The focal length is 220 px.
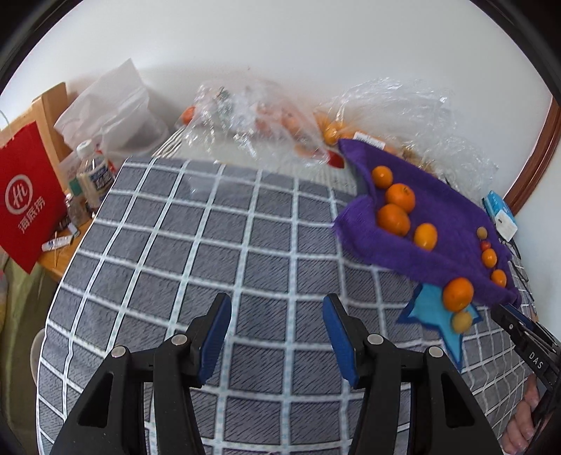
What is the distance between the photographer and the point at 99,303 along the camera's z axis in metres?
0.121

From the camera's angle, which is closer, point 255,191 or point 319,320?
point 319,320

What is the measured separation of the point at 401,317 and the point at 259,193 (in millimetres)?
187

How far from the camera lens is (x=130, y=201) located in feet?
0.600

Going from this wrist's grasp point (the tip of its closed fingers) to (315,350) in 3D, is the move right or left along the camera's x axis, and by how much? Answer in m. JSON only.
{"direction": "right", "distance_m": 0.028}

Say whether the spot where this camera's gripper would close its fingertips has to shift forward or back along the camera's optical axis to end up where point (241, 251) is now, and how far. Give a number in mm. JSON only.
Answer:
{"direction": "forward", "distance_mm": 50}

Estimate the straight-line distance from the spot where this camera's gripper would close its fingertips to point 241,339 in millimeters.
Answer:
42

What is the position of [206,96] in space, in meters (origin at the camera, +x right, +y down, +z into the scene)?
(-0.098, -0.203, 0.237)

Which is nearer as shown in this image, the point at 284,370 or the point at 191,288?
the point at 284,370

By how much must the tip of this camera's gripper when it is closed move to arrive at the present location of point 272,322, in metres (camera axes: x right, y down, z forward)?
(-0.003, 0.024, 0.020)

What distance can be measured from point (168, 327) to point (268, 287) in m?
0.083

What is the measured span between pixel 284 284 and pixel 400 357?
0.112 meters

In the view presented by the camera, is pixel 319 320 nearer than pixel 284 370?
No

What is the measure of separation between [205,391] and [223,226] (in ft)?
0.453

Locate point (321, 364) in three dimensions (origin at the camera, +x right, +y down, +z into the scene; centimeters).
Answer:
(3.1, 8.7, 13.4)

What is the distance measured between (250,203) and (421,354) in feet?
0.622

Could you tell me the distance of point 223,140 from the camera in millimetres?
234

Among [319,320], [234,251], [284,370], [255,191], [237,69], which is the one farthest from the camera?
[237,69]

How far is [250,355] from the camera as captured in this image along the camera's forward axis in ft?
0.436

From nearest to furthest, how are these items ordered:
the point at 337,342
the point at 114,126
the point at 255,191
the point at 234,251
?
1. the point at 337,342
2. the point at 234,251
3. the point at 255,191
4. the point at 114,126

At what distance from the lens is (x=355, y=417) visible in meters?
0.110

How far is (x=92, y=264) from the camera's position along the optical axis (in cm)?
13.8

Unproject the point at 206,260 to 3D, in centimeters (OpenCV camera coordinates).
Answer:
(-5.8, 1.5, 16.9)

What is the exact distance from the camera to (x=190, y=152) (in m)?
0.219

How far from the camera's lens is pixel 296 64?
1.007 feet

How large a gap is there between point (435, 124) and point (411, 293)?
0.385 m

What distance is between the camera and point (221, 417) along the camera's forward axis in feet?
0.331
